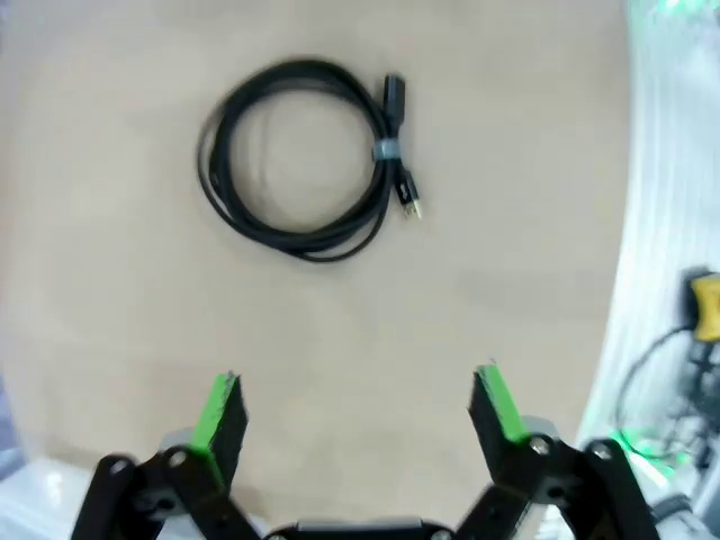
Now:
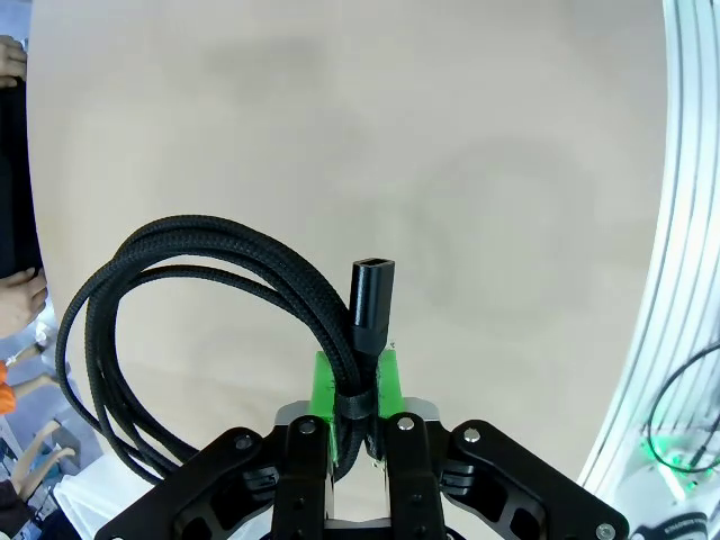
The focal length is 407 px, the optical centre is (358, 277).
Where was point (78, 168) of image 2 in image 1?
[40, 116]
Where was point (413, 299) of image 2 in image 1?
[403, 250]
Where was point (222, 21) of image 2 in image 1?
out of view
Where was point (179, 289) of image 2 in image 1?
[137, 249]
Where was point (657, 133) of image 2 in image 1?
[623, 98]
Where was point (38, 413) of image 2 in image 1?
out of view
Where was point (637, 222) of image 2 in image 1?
[612, 176]
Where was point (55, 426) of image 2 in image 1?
out of view
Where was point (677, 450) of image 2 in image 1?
[647, 439]
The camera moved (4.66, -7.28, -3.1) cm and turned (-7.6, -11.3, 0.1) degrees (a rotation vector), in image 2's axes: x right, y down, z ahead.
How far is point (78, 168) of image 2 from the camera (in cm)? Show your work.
In image 1: (40, 116)
Lens distortion: too large to triangulate
Depth ~ 32.4 cm
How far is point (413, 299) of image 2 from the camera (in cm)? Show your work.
In image 1: (403, 250)
Lens distortion: small
With the camera's turn undone = (403, 250) rotated by (7.6, 11.3, -0.1) degrees = (489, 192)
Parallax in y = 192 - 299 = -107 px
Pixels from centre = 192 - 277 = -85 px
Depth = (focal length * move down - pixels from centre * move ahead) / parallax = (407 * (-7.28) - (-85) * (-3.1)) / (-107) = (-2962.96 - 263.5) / (-107) = -3226.46 / (-107) = 30.2 cm
